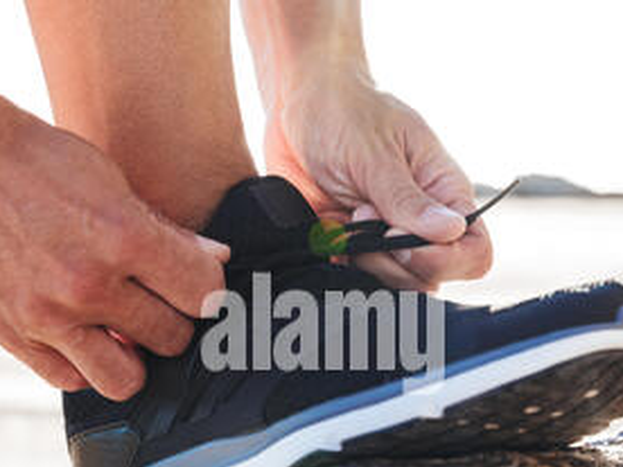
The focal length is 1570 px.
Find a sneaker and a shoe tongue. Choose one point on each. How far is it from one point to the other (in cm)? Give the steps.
Sneaker: at (353, 402), depth ≈ 72.3 cm
Shoe tongue: at (262, 219), depth ≈ 81.0 cm
Gap in the image plane ≈ 10.2 cm
Depth gap = 81.0 − 72.3 = 8.7 cm
Total distance = √(gap in the image plane² + depth gap²) = √(10.2² + 8.7²) = 13.4 cm
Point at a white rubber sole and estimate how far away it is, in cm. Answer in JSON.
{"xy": [355, 425], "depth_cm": 71.5}
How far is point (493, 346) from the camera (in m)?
0.703
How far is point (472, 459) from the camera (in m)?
0.720
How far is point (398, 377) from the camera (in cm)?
71.8
